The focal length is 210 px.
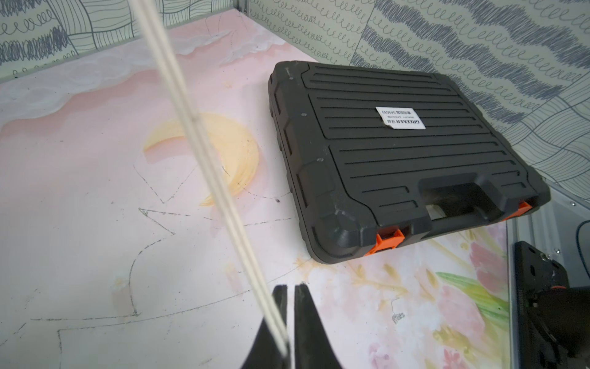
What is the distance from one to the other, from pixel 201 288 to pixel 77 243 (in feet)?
0.423

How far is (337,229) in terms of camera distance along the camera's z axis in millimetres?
193

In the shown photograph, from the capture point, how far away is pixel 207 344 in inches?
7.45

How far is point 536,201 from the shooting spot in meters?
0.284

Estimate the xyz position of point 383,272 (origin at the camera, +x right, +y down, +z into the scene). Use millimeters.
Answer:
(116, 110, 260)

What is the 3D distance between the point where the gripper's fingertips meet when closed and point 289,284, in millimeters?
147

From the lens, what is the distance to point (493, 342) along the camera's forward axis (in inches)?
9.70

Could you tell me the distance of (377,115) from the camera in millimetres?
292

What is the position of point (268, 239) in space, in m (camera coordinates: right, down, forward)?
(-0.028, 0.068, 0.250)

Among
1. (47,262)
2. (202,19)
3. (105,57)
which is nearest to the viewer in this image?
(47,262)

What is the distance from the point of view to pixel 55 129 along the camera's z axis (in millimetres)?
259

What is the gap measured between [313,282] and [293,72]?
10.25 inches

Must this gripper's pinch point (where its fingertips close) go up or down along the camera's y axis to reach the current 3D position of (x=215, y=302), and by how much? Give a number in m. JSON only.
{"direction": "down", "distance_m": 0.064}

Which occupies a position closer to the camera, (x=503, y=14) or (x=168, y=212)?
(x=168, y=212)

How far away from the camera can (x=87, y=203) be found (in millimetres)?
226

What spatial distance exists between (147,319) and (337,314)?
0.611ft

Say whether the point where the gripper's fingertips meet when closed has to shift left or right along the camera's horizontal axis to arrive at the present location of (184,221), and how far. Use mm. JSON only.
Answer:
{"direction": "left", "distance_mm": 123}

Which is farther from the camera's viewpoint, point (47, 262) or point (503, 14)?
point (503, 14)

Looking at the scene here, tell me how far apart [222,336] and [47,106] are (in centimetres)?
35.3

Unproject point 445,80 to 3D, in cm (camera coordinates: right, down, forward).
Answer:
(30.0, -18.0, 40.1)

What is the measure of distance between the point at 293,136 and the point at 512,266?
0.373 meters

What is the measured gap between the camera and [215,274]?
219mm

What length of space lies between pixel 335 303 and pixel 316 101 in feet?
0.756

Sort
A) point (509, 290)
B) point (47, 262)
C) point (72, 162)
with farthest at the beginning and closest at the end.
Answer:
point (509, 290), point (72, 162), point (47, 262)

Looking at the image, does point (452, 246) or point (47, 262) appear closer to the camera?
point (47, 262)

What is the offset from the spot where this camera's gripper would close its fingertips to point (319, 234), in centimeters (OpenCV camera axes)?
(2.8, 0.1, 11.1)

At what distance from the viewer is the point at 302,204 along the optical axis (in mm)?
231
